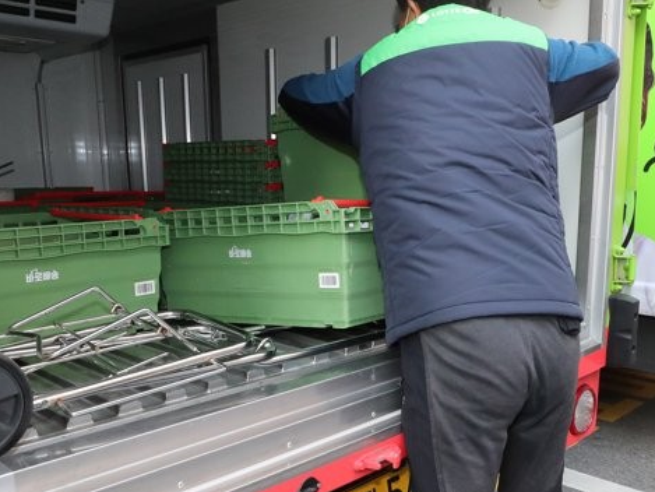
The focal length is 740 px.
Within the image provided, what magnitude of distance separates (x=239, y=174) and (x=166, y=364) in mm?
1533

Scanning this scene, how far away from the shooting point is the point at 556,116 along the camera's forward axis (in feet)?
7.36

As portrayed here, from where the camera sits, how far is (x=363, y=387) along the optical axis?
6.86 ft

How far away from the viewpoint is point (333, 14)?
3765mm

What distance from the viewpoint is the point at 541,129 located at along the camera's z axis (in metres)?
2.00

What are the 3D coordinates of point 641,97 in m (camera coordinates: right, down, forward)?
(1.24, -0.58, 2.86)

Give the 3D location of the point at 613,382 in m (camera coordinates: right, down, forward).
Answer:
(2.23, 1.06, 5.49)

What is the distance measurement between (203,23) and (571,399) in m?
3.53

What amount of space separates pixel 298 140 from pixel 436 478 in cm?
163

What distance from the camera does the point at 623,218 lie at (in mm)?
2848

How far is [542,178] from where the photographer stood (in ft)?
6.51

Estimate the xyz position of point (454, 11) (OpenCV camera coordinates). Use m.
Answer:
(0.34, -0.61, 1.98)

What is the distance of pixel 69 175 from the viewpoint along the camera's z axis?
5.25 metres

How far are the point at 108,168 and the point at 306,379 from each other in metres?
3.69

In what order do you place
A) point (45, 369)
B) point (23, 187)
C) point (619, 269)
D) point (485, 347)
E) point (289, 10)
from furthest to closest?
point (23, 187) > point (289, 10) > point (619, 269) > point (45, 369) > point (485, 347)

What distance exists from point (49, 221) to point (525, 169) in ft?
6.46

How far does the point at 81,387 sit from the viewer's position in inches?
75.4

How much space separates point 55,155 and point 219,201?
194 cm

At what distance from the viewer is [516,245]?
185 centimetres

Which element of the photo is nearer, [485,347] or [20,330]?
[485,347]

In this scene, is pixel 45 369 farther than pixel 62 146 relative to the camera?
No

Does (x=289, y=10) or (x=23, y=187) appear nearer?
(x=289, y=10)

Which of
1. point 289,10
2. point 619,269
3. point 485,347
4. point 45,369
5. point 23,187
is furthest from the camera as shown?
point 23,187
